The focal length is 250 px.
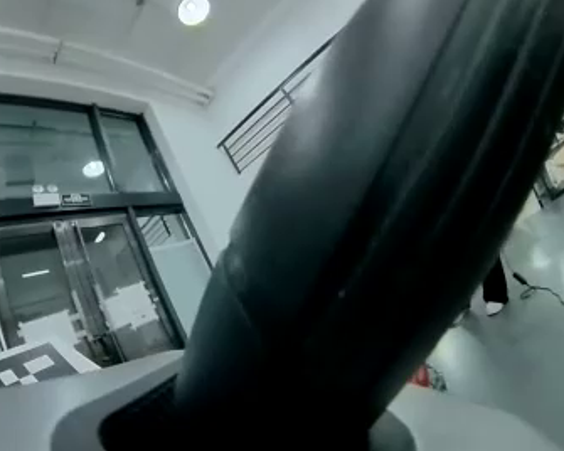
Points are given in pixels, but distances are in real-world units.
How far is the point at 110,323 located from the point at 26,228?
1.257 meters

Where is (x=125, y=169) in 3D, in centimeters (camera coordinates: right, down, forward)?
(-223.4, -83.9, 320.1)

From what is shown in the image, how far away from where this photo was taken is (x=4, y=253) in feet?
4.680

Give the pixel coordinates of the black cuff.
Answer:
(413, 199)

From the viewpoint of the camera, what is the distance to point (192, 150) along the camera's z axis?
402.9cm

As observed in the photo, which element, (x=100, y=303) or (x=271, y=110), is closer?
(x=100, y=303)

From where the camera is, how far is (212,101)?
4.796m

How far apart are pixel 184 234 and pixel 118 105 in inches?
96.14

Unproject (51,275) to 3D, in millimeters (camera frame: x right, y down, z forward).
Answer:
(-2080, 458, 1726)

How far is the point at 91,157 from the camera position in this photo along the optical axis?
109.17 inches

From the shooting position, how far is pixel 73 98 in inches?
106.49

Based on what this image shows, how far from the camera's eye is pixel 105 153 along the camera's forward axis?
2.892m

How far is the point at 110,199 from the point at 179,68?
2993 millimetres

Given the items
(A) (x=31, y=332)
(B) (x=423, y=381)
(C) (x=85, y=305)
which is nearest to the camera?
(B) (x=423, y=381)

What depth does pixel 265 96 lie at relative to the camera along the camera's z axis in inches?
166.76

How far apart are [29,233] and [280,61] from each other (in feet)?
14.594

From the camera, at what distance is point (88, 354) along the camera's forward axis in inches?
66.54

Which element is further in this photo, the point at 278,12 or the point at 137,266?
the point at 278,12
